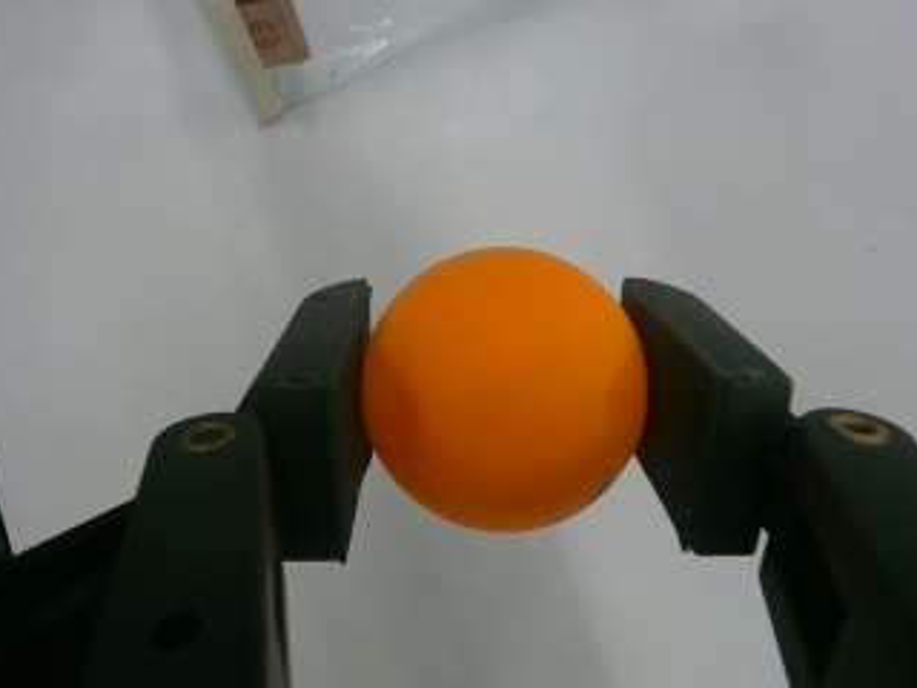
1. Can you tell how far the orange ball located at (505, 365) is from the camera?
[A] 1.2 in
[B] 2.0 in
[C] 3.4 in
[C]
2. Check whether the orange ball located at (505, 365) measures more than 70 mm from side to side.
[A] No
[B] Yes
[A]
